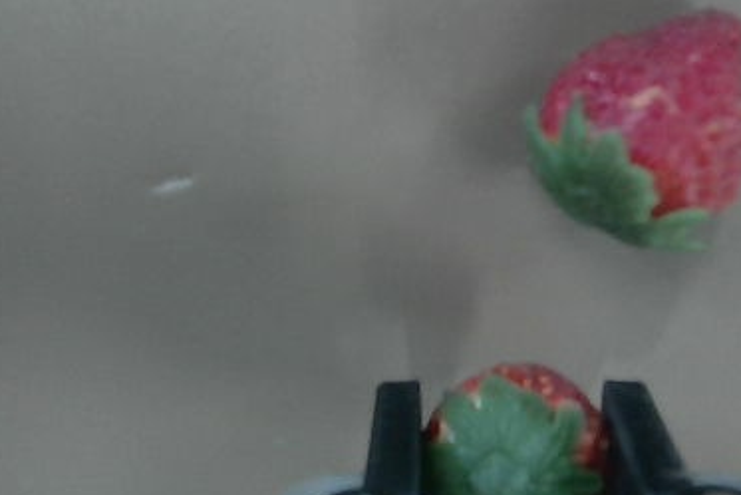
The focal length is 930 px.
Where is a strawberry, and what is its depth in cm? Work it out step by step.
Pixel: (640, 132)
Opposite edges: (632, 34), (649, 244)
Size in pixels = √((649 − 632)² + (244 − 34)²) = 211 px
Actual size ≈ 3.0 cm
Distance = focal length × actual size / size in pixels = 930 × 3.0 / 211 = 13.2 cm
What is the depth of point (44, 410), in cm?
16.3
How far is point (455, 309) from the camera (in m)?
0.163
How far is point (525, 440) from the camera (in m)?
0.146
